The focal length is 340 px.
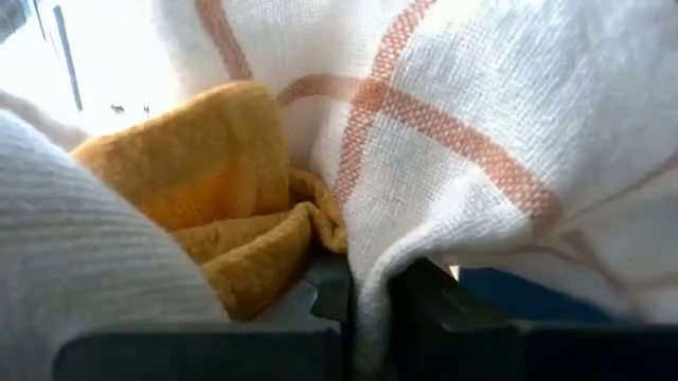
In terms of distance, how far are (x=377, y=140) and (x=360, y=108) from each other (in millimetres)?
10

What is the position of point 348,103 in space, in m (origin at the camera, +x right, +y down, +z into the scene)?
(0.003, -0.024, 0.095)

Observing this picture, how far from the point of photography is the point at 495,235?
7.6 cm

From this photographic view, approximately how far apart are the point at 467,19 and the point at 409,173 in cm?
3.8

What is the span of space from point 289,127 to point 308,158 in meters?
0.012

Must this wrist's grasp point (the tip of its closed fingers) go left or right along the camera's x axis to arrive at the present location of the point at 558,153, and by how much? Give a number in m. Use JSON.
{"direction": "right", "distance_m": 0.038}

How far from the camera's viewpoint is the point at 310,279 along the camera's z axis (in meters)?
0.071

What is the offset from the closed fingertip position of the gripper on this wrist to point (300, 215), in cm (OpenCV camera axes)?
(-2.1, -1.1, -1.2)

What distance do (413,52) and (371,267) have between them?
5.3cm

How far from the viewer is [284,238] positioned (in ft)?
0.297

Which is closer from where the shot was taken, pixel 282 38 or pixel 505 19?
pixel 505 19

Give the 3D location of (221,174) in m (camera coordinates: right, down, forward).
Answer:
(-0.033, -0.005, 0.098)

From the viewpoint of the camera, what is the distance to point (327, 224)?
0.096 meters

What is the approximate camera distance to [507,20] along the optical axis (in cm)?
7.7

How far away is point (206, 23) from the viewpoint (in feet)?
0.340

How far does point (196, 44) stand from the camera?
0.349 feet

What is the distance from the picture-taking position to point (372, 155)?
0.090 m

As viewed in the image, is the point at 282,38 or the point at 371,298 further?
the point at 282,38

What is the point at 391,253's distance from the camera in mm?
79

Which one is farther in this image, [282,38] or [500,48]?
[282,38]

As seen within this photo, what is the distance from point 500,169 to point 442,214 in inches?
0.65

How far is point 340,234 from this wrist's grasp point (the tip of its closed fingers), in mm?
21

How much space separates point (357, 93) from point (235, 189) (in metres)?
0.044

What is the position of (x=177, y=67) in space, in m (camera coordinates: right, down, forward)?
(-0.052, -0.040, 0.110)
